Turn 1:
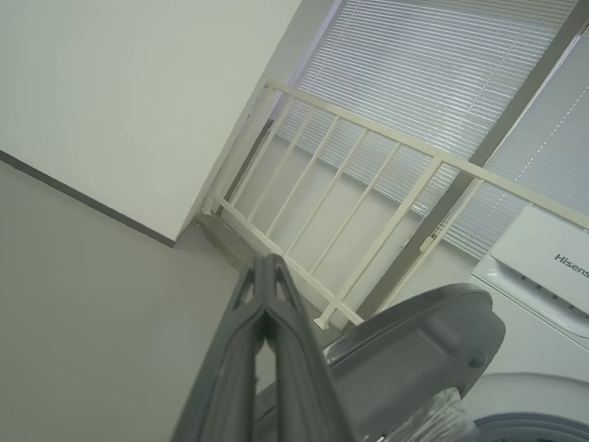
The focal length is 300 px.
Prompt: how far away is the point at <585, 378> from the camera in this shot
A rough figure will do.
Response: 42 cm

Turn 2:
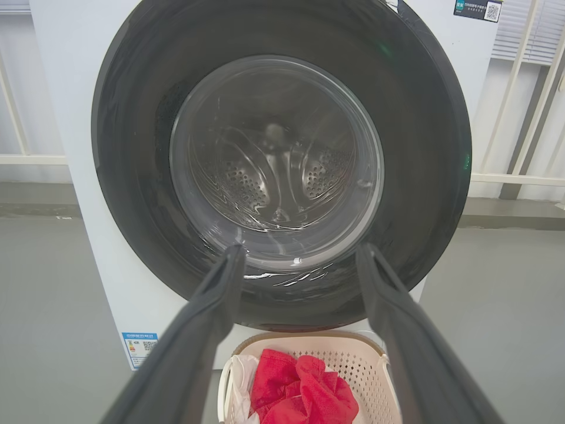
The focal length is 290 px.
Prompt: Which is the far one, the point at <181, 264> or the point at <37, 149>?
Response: The point at <37, 149>

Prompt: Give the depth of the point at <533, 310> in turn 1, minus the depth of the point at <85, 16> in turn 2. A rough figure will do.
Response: 10 cm

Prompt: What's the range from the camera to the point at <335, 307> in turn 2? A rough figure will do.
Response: 48 cm

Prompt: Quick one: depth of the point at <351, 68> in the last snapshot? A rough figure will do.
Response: 36 cm

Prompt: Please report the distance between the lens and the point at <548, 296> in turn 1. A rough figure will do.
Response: 45 cm

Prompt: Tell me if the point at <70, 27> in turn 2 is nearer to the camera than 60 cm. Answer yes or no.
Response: Yes

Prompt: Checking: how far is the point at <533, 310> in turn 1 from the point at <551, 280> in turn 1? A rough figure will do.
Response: 5 cm

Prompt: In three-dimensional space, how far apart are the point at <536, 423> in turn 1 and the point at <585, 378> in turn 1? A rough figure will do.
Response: 9 cm

